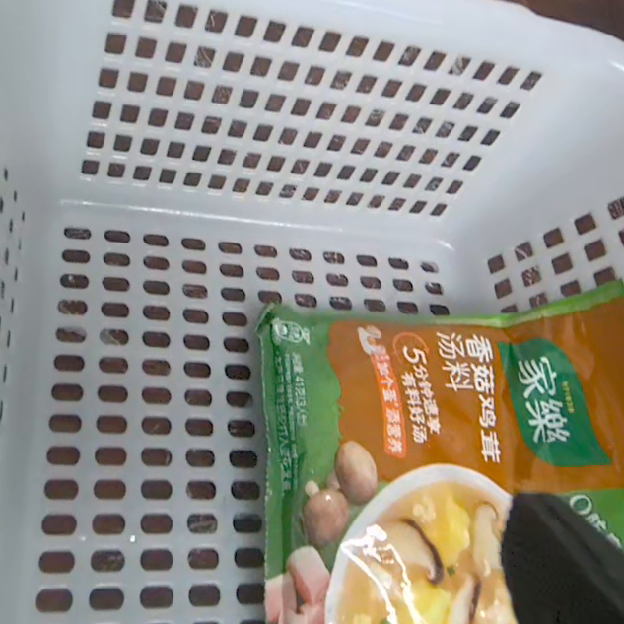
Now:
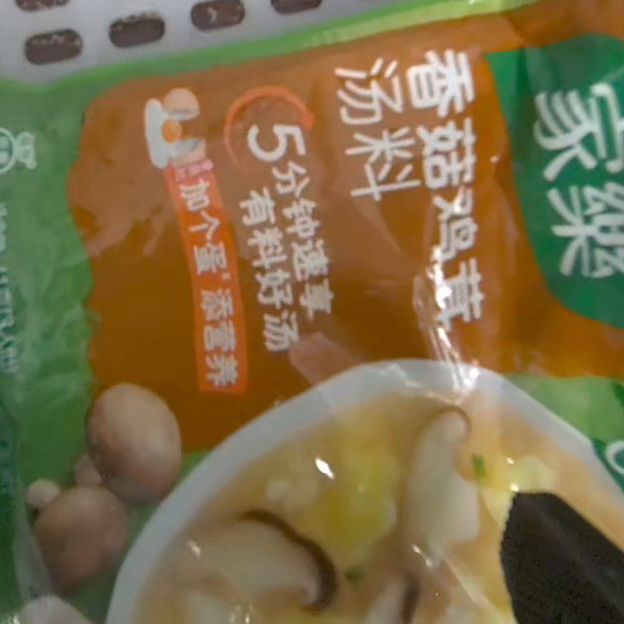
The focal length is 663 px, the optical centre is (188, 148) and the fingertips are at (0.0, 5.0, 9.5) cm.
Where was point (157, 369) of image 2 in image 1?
[367, 438]
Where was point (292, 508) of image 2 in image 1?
[423, 522]
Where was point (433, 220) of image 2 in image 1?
[478, 406]
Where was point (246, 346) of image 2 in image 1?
[405, 437]
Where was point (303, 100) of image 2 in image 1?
[424, 341]
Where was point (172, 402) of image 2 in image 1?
[373, 455]
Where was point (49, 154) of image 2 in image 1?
[315, 340]
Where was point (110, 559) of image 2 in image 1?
[339, 531]
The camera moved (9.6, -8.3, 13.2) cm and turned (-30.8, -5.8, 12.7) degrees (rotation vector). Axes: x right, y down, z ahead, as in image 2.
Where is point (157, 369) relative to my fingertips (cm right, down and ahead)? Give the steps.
In image 1: (367, 438)
Lens distortion: small
With the camera's turn undone = (367, 438) rotated by (30.8, 5.8, -12.7) degrees = (447, 18)
Shift in y = 18 - 369 = -351 px
Pixels from centre = 18 - 148 = -130 px
Depth = (focal length * move down - pixels from centre * move ahead) / shift = (663 * (-8.3) - (-130) * 13.2) / (-351) = (-5502.9 - (-1716)) / (-351) = -3786.9 / (-351) = 10.8 cm
Right of the camera ~ -0.5 cm
Down from the camera ~ 3.4 cm
Offset = (right, down, depth) - fingertips = (-0.5, 3.4, 10.8) - (0.0, 5.0, 9.5) = (-0.5, -1.6, 1.3) cm
Between the fingers? no
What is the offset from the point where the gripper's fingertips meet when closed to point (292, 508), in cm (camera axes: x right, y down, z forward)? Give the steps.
In image 1: (423, 522)
Lens distortion: small
With the camera's turn undone = (423, 522) rotated by (30.8, 5.8, -12.7) degrees = (504, 80)
Shift in y = 80 - 508 = -428 px
Pixels from centre = 80 - 148 = -68 px
Depth = (focal length * move down - pixels from centre * move ahead) / shift = (663 * (-8.3) - (-68) * 13.2) / (-428) = (-5502.9 - (-897.6)) / (-428) = -4605.3 / (-428) = 10.8 cm
Right of the camera ~ 1.7 cm
Down from the camera ~ 5.5 cm
Offset = (right, down, depth) - fingertips = (1.7, 5.5, 10.8) - (0.0, 5.0, 9.5) = (1.7, 0.5, 1.3) cm
Between the fingers? maybe
